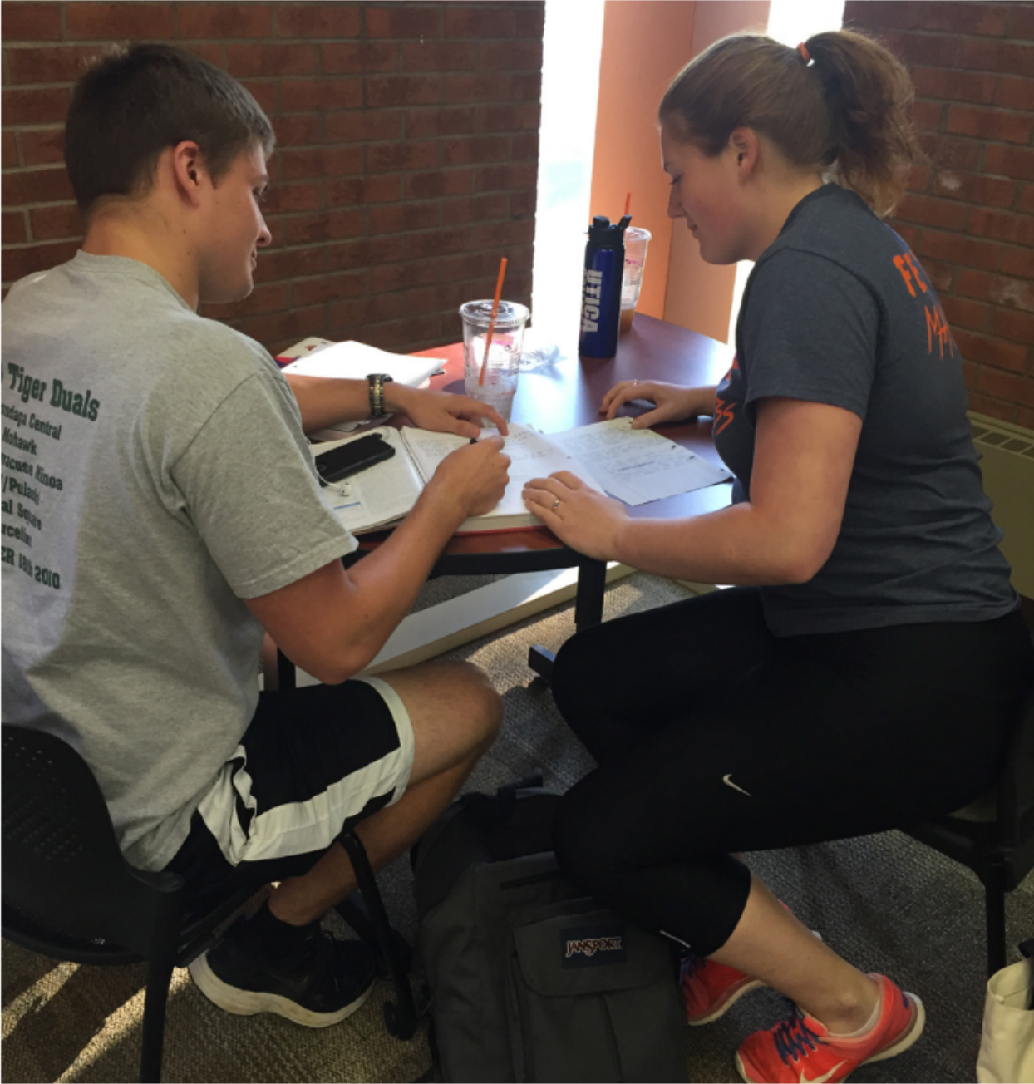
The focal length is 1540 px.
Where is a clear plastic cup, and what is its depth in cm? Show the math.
Position in the image: (499, 352)
Edge pixels: (489, 300), (507, 421)
Span in pixels = √((507 - 489)² + (421 - 300)²) = 122 px
Real span ≈ 19.3 cm
Depth = focal length · real span / span in pixels = 1540 · 19.3 / 122 = 243.6 cm
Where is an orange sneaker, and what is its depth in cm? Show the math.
Position in the image: (711, 987)
Edge pixels: (681, 988), (764, 983)
Span in pixels = √((764 - 681)² + (988 - 983)²) = 83 px
Real span ≈ 12.5 cm
Depth = focal length · real span / span in pixels = 1540 · 12.5 / 83 = 231.9 cm
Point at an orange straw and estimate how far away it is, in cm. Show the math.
Position in the image: (493, 317)
Edge pixels: (480, 384), (504, 256)
Span in pixels = √((504 - 480)² + (384 - 256)²) = 130 px
Real span ≈ 19.7 cm
Depth = focal length · real span / span in pixels = 1540 · 19.7 / 130 = 233.4 cm
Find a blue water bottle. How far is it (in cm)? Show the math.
Position in the image: (603, 288)
Edge pixels: (596, 357), (608, 218)
Span in pixels = √((608 - 596)² + (357 - 218)²) = 140 px
Real span ≈ 23.5 cm
Depth = focal length · real span / span in pixels = 1540 · 23.5 / 140 = 258.5 cm
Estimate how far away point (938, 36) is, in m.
3.14
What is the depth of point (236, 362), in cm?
180.0
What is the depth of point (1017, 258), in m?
3.15
